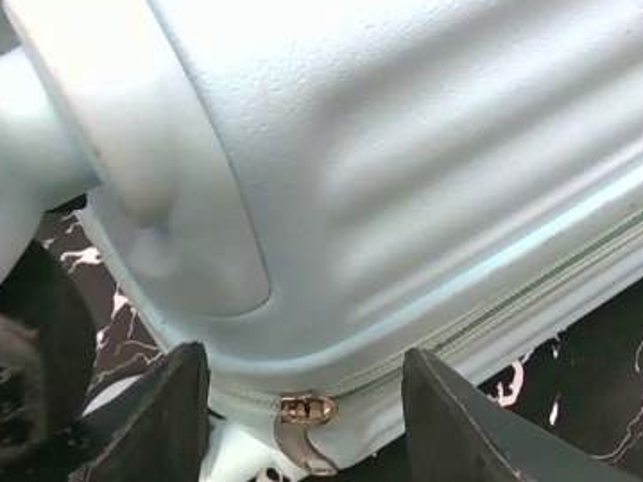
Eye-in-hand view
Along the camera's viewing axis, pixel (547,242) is 17.6cm out.
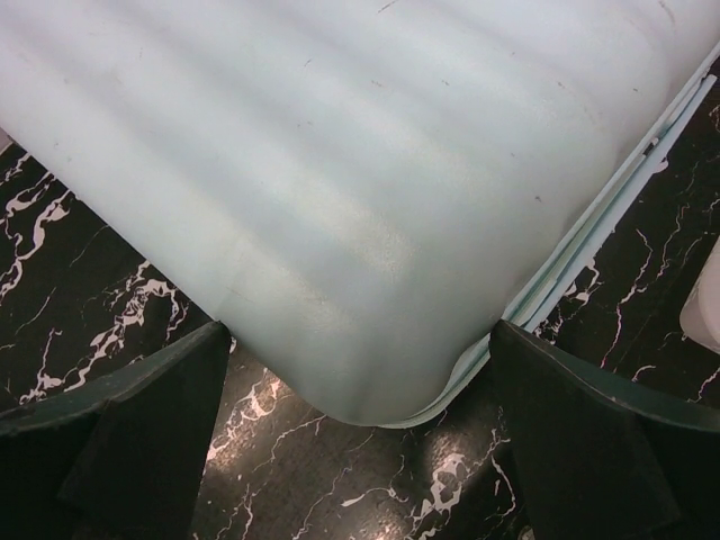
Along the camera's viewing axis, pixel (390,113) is 13.5cm out.
